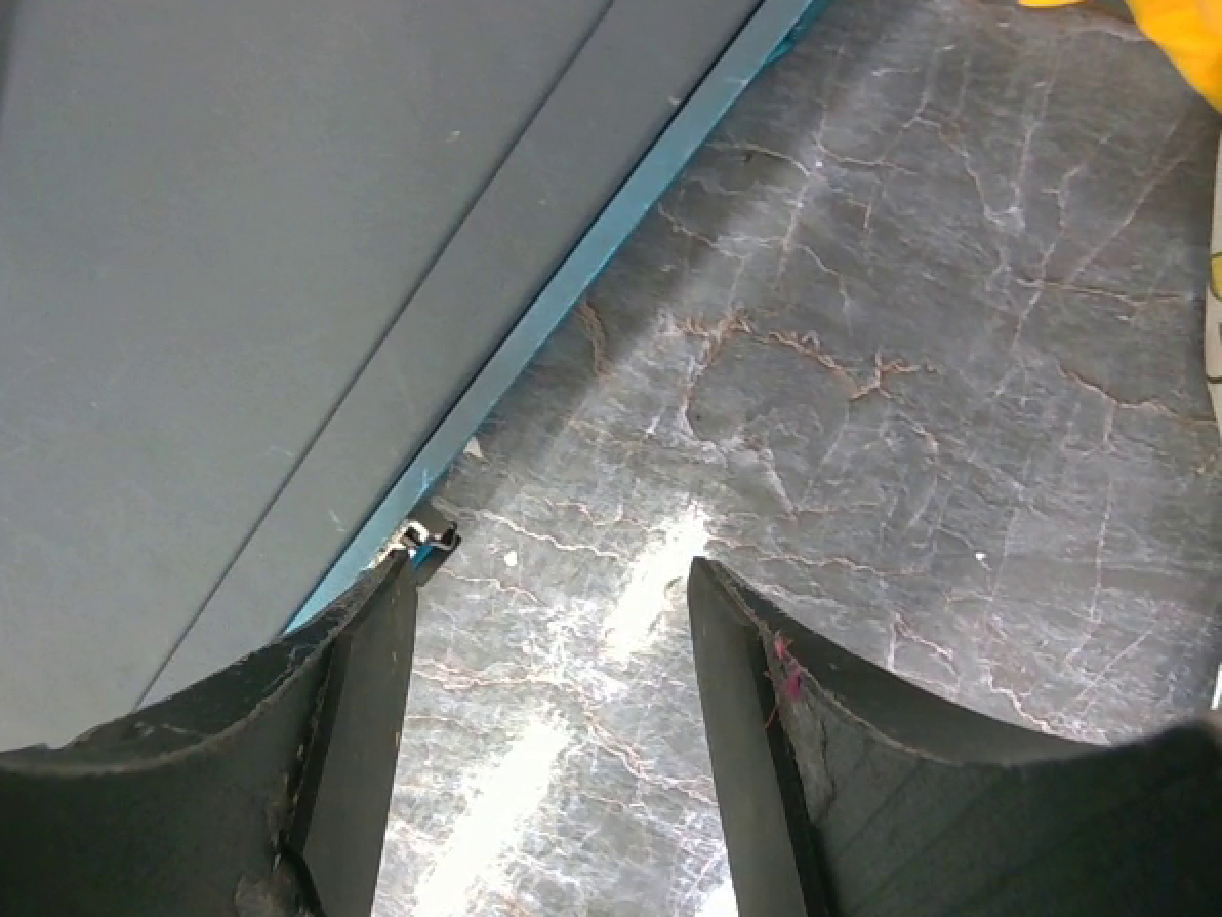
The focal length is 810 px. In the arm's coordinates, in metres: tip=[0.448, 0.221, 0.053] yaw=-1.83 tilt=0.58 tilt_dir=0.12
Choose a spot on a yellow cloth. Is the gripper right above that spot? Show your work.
Yellow cloth: at (1169, 21)
Where the gripper would land: (592, 503)
Offset right in the picture: about 0.091 m
Offset up in the picture: about 0.091 m
Picture right, in the arm's axes = (cos(yaw), sin(yaw)) = (cos(-1.83), sin(-1.83)) = (-0.256, -0.967)
Picture up, in the arm's axes = (-sin(yaw), cos(yaw)) = (0.967, -0.256)
Move = offset right * picture right + offset up * picture up = 0.091 * (-0.256, -0.967) + 0.091 * (0.967, -0.256) = (0.065, -0.111) m
Goal = tip + move = (0.448, 0.221) + (0.065, -0.111) = (0.513, 0.110) m
Length of the move = sqrt(0.065^2 + (-0.111)^2) = 0.129 m
Lined up (within 0.02 m)? 0.129 >= 0.02, so no
